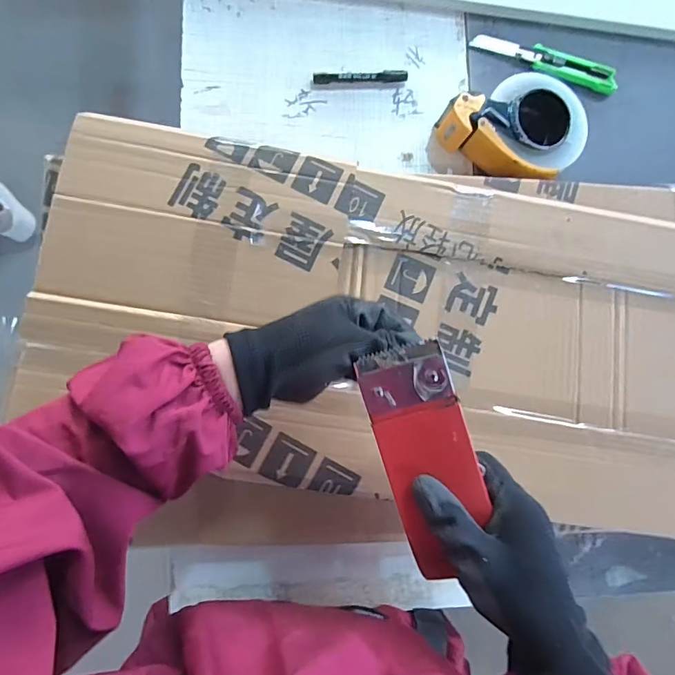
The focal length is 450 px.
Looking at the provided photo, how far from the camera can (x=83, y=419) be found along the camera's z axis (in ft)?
0.812

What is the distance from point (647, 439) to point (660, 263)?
0.614 feet

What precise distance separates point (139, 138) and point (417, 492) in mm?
419

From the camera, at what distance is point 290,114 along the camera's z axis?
23.24 inches

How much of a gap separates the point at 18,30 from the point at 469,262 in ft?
4.900

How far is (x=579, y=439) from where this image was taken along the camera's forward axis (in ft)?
1.508

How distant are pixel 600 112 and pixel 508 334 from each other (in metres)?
0.439

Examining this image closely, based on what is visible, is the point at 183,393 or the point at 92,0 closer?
the point at 183,393

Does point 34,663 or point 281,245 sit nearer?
point 34,663

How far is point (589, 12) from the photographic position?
1.174 meters

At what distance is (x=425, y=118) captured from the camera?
0.607m

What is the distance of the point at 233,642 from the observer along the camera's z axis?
25.8 centimetres

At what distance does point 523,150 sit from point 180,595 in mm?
682

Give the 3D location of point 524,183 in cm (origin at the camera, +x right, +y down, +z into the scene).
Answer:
(23.0, -18.9, 55.0)

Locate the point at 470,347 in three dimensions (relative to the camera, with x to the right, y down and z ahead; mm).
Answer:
(136, 10, 457)

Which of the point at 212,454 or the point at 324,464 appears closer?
the point at 212,454

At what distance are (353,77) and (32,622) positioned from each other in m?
0.634

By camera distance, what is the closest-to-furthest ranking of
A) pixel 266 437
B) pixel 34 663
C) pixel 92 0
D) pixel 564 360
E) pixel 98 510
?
pixel 34 663
pixel 98 510
pixel 266 437
pixel 564 360
pixel 92 0

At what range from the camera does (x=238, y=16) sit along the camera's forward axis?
594mm

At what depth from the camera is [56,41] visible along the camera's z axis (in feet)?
4.080

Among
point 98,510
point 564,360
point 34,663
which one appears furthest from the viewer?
point 564,360

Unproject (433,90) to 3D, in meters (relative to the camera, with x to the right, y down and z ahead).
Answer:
(0.131, -0.339, 0.613)

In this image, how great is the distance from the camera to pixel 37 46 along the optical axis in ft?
4.083
